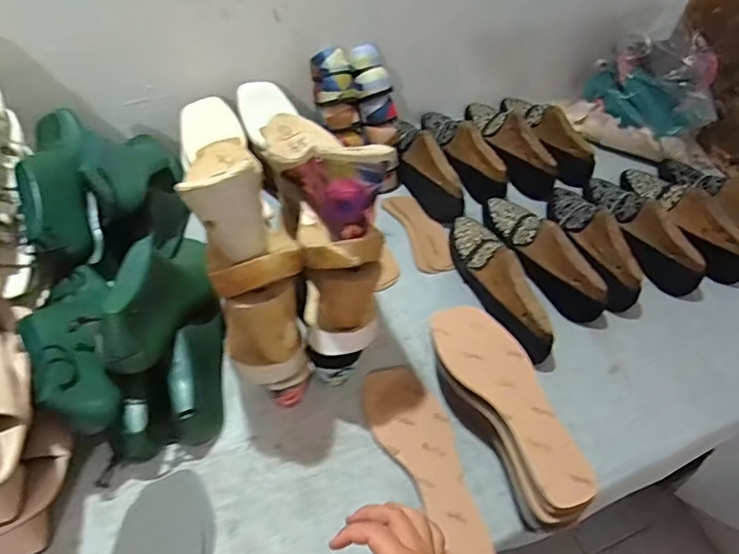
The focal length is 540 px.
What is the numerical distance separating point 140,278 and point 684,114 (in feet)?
2.848

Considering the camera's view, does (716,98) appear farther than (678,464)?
Yes

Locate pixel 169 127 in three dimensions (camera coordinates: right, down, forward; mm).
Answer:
(-299, -225, 820)

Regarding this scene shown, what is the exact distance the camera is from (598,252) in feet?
2.458

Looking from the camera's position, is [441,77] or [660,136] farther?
[441,77]

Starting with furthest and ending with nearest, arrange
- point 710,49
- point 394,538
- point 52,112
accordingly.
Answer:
point 710,49
point 52,112
point 394,538

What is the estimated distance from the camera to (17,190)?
62.5cm

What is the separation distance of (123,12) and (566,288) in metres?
0.690

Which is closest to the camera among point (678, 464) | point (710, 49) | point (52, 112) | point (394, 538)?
point (394, 538)

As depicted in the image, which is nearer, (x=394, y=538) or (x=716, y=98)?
(x=394, y=538)

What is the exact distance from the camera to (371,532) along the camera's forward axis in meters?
0.401

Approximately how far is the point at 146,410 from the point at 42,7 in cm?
49.6

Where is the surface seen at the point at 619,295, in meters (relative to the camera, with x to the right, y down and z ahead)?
(0.350, 0.025, 0.734)

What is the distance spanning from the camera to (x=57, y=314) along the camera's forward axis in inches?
21.46

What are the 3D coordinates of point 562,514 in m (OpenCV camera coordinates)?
(0.184, 0.227, 0.504)

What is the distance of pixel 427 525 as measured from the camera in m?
0.433

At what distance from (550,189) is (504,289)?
0.886 ft

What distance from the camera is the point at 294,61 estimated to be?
2.680 feet

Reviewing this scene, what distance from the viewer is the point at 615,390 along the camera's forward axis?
676 millimetres

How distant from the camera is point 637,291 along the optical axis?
0.719m

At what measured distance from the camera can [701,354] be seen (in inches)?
27.94

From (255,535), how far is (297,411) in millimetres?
140

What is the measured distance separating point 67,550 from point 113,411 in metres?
0.146
